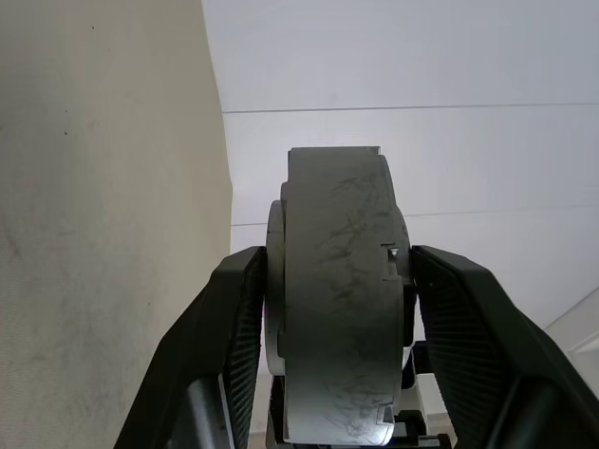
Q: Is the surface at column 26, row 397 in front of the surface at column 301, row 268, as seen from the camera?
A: no
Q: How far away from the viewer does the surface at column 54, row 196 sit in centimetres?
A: 16.8cm
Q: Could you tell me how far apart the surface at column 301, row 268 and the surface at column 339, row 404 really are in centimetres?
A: 3.6cm
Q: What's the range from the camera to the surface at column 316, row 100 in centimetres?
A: 71.6cm
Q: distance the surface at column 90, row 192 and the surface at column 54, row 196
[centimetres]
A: 3.6cm
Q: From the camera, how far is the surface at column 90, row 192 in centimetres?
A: 20.3cm
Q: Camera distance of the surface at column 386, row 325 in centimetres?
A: 8.6cm
